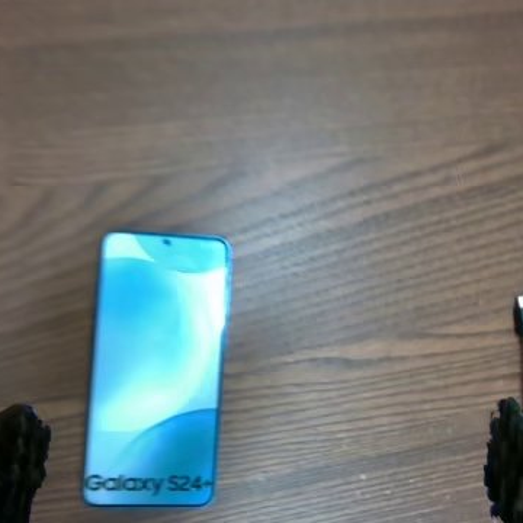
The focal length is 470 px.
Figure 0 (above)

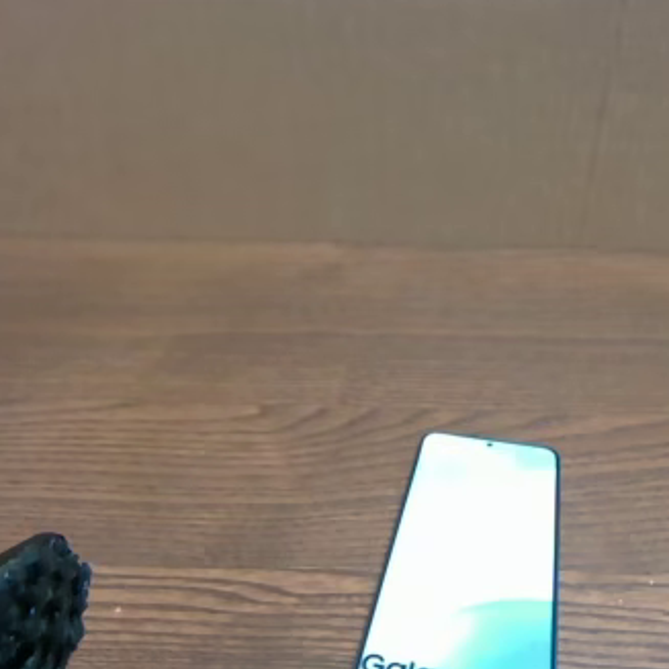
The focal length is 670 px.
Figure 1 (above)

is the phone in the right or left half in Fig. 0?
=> left
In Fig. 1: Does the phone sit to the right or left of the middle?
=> right
